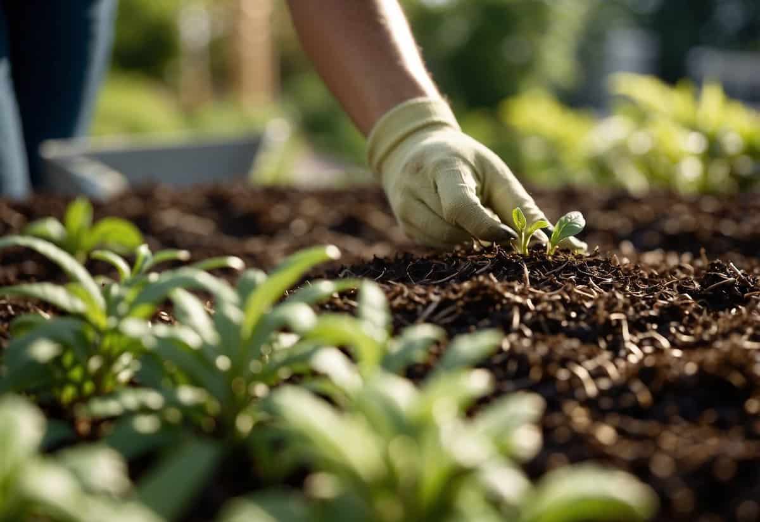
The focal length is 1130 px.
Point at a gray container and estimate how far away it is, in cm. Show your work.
Pixel: (152, 162)
Edges: (45, 171), (280, 146)
Span in pixels = √((280 − 45)² + (171 − 146)²) = 236 px
Actual span ≈ 37.1 cm
Distance from the camera = focal length × actual span ÷ span in pixels = 1130 × 37.1 ÷ 236 = 177.6 cm
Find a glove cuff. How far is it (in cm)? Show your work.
Pixel: (405, 125)
Edges: (367, 149), (445, 102)
Span in pixels = √((445 − 367)² + (149 − 102)²) = 91 px
Actual span ≈ 7.7 cm
Distance from the camera = focal length × actual span ÷ span in pixels = 1130 × 7.7 ÷ 91 = 95.6 cm
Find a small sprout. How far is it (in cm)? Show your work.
Pixel: (86, 231)
Edges: (26, 226), (142, 236)
Span in pixels = √((142 − 26)² + (236 − 226)²) = 116 px
Actual span ≈ 10.8 cm
Distance from the camera = focal length × actual span ÷ span in pixels = 1130 × 10.8 ÷ 116 = 105.2 cm
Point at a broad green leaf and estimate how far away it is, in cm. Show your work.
Pixel: (328, 434)
Edges: (273, 392), (384, 472)
Span in pixels = √((384 − 273)² + (472 − 392)²) = 137 px
Actual span ≈ 7.3 cm
Distance from the camera = focal length × actual span ÷ span in pixels = 1130 × 7.3 ÷ 137 = 60.2 cm
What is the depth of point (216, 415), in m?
0.68
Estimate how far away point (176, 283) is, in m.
0.71
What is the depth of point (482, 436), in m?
0.61
